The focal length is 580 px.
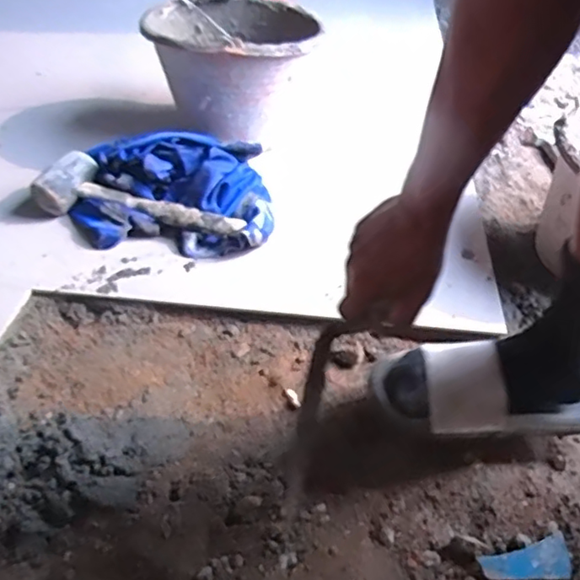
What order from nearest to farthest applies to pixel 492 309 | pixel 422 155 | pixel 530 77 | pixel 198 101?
pixel 530 77 → pixel 422 155 → pixel 492 309 → pixel 198 101

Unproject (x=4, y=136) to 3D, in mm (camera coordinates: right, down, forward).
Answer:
(-471, -254, 1012)

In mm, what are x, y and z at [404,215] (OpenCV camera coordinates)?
(88, -57, 441)

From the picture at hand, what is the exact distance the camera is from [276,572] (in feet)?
1.744

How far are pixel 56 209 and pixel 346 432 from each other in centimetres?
51.6

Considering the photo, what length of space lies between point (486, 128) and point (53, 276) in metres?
0.584

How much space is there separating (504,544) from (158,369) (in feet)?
1.376

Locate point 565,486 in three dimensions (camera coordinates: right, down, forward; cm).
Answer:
(28.9, 20.7, 59.1)

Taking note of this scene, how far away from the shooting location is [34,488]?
1.906 ft

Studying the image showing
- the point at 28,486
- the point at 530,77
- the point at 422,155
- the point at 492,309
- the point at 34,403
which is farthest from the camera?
the point at 492,309

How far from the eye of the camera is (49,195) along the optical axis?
2.726 ft

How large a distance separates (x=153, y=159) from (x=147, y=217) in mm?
82

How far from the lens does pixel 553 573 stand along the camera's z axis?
534 millimetres

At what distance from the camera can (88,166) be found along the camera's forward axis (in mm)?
856

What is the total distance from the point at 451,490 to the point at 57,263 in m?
0.559

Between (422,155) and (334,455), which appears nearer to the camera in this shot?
(422,155)

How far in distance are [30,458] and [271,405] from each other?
246 mm

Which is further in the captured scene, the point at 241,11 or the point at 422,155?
the point at 241,11

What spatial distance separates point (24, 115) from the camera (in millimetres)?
1053

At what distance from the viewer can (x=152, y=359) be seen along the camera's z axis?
2.311ft

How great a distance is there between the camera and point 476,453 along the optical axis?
2.023ft

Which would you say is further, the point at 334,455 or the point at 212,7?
the point at 212,7

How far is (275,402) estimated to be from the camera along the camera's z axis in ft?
2.190
